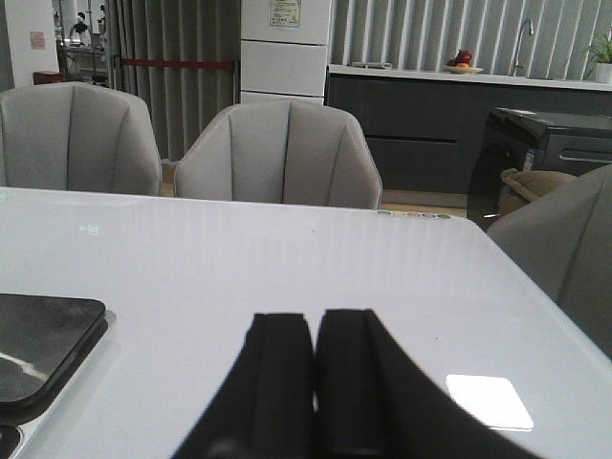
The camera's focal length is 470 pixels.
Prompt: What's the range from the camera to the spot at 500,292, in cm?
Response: 60.1 cm

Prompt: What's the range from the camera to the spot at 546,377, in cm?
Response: 44.4 cm

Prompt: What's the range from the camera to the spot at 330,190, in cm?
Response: 112.1 cm

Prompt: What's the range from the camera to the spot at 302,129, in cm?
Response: 114.9 cm

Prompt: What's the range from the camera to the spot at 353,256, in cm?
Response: 67.7 cm

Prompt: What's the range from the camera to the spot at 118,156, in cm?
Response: 110.8 cm

